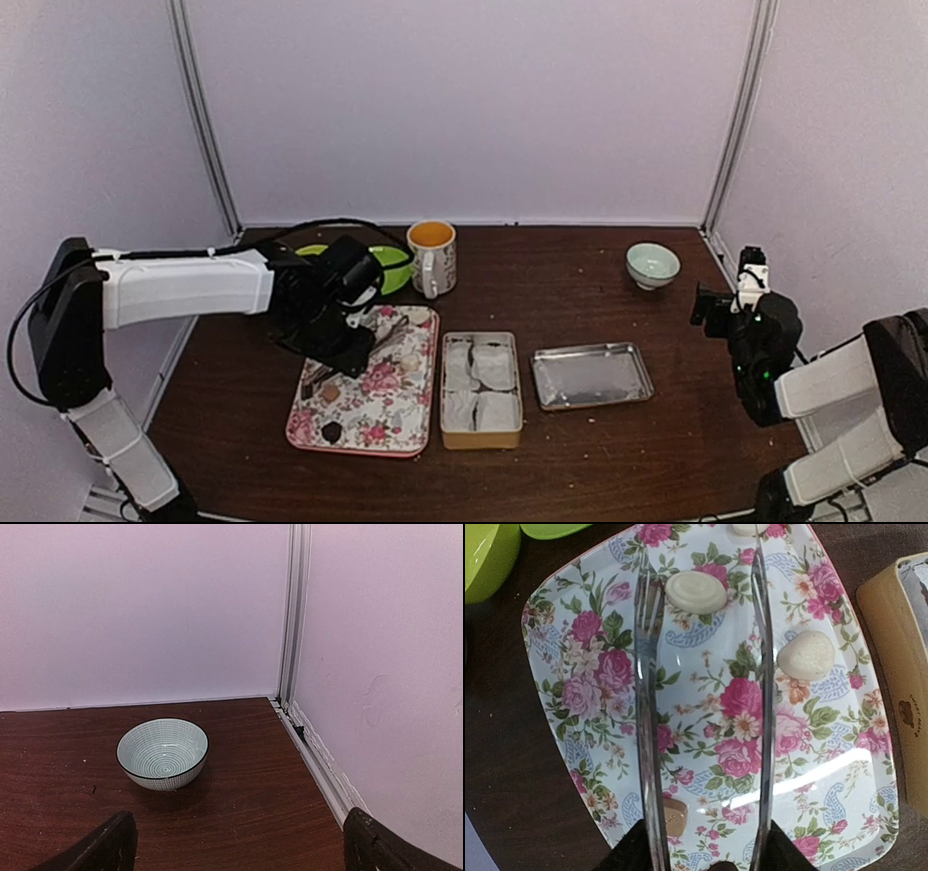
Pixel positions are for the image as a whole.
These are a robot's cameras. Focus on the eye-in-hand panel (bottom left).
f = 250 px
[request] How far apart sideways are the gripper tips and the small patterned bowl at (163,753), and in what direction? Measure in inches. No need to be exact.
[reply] left 4 in
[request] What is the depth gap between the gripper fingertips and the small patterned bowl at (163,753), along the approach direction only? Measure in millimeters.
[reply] ~188 mm
